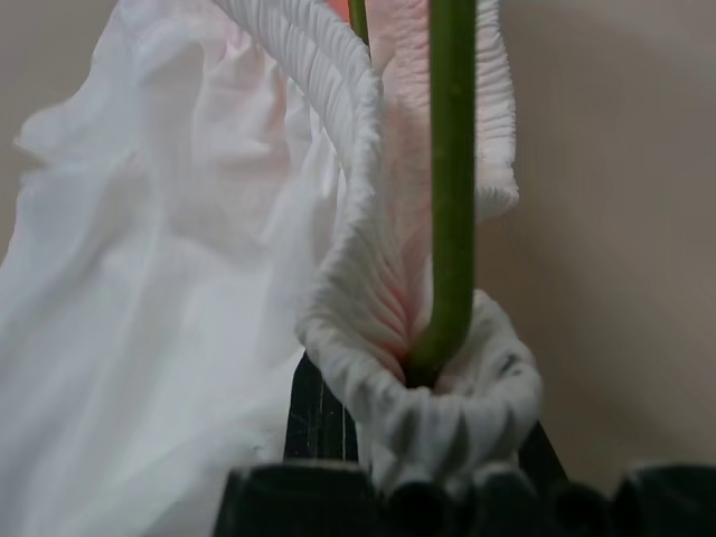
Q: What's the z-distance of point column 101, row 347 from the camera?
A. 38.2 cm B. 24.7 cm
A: B
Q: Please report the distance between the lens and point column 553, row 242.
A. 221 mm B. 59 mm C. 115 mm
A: A
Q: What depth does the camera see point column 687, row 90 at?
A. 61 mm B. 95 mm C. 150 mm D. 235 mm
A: D
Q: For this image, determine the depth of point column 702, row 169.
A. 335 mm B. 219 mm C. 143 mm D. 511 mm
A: B
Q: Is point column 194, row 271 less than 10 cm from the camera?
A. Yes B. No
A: B
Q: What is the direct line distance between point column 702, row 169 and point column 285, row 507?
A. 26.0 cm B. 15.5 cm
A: A
